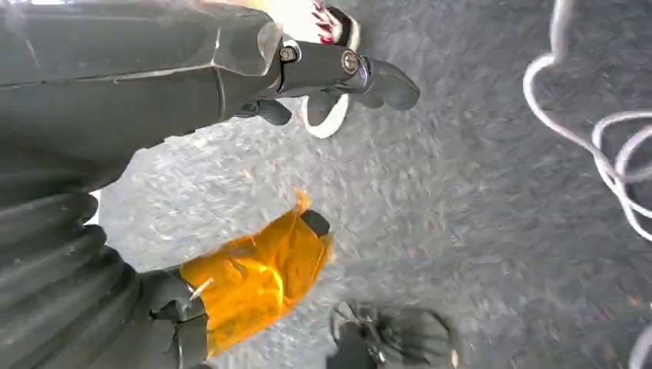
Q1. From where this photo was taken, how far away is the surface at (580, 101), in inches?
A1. 16.6

